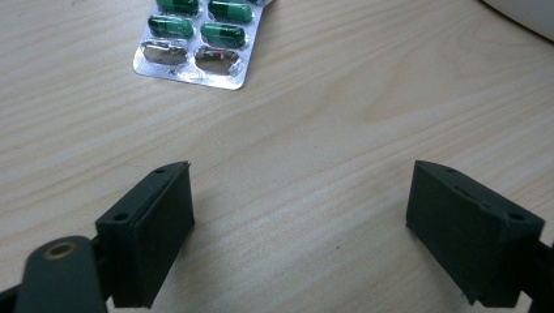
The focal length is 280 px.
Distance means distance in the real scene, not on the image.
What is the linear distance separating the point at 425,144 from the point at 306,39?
0.264ft

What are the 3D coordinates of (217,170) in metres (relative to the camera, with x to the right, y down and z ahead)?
(-0.024, 0.005, 0.114)

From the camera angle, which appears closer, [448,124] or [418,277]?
[418,277]

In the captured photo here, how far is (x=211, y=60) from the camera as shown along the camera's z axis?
5.25 inches

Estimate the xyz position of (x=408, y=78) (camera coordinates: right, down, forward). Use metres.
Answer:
(0.064, -0.038, 0.138)

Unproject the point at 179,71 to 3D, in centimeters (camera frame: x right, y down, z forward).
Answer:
(-4.7, -4.1, 13.7)

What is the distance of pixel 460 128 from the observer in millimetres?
124

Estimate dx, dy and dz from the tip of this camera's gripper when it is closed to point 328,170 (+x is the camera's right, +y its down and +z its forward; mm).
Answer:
(11, -2, 0)

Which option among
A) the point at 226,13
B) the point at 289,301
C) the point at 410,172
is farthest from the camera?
the point at 226,13

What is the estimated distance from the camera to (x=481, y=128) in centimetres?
12.4

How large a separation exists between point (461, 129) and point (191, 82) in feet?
0.410

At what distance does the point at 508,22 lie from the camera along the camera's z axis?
0.159 meters

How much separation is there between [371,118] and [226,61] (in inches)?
2.82

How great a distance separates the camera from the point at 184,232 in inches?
3.63

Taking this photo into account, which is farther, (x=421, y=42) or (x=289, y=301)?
(x=421, y=42)

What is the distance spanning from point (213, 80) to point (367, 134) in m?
0.075

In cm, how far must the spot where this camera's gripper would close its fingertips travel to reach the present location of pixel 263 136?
2.4

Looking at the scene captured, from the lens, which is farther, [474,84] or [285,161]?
[474,84]

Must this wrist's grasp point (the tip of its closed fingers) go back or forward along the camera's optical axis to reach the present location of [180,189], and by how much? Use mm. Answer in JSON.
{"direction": "back", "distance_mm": 33}

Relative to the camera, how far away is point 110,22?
157mm

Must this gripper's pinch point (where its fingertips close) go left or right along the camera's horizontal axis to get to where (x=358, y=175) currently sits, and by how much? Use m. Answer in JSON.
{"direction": "right", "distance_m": 0.023}

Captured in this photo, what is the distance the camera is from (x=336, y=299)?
0.091 m

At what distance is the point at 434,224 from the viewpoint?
0.078 metres

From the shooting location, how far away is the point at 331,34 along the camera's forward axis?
153mm

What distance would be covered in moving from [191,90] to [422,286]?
12.2 centimetres

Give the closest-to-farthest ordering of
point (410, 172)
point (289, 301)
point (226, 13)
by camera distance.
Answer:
point (289, 301), point (410, 172), point (226, 13)

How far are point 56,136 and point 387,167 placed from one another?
14.0cm
